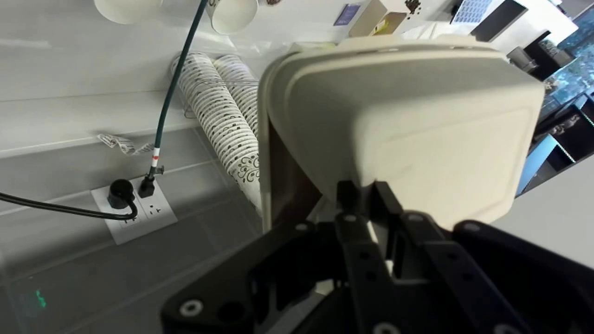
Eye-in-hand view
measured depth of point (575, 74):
315.6 cm
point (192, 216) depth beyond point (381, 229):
54.6 cm
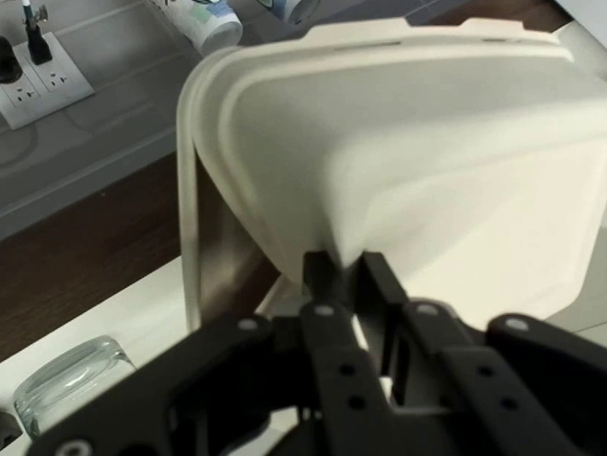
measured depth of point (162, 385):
9.7 cm
